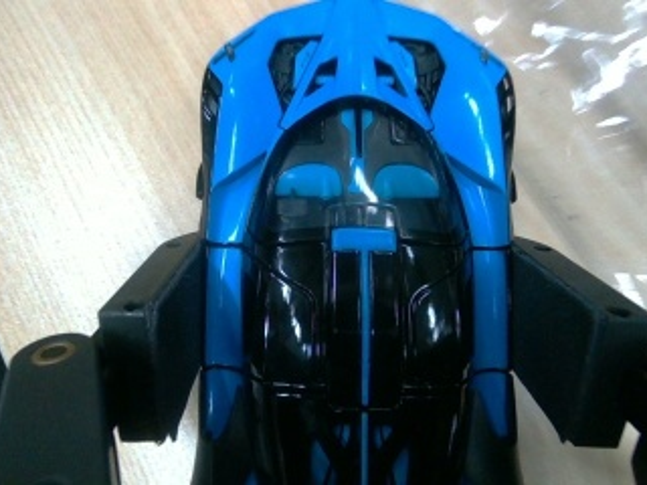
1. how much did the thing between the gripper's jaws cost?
i can't tell its price from a photo.
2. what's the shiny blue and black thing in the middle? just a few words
a toy sports car
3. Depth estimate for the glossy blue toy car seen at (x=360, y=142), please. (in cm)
8.0
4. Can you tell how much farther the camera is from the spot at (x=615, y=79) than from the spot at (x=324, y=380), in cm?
6.5
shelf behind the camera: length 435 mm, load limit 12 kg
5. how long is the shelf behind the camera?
the shelf is 435 mm long.
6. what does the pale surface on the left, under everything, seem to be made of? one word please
wood
